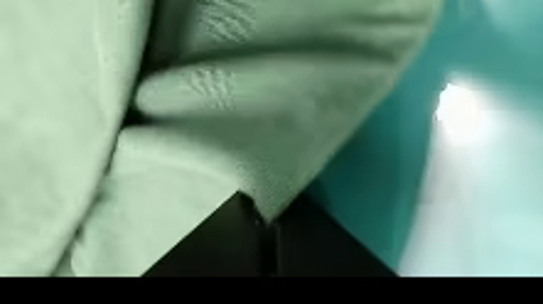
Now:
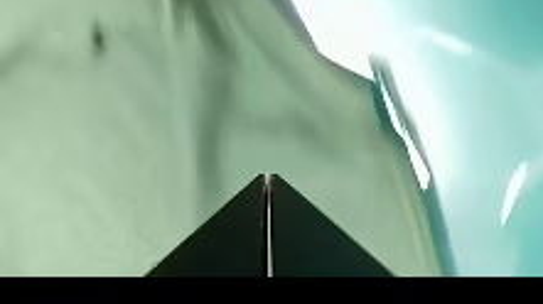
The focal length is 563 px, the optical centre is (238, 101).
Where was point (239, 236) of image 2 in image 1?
on the gripper
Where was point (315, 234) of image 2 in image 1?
on the gripper
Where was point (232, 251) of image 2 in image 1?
on the gripper
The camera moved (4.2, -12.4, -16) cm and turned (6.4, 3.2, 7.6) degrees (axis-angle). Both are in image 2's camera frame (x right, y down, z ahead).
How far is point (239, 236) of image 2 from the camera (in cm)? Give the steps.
In image 1: it moves with the camera, so can't triangulate
Estimated depth ≈ 12.3 cm
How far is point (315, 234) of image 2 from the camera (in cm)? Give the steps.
In image 1: it moves with the camera, so can't triangulate
Estimated depth ≈ 12.3 cm
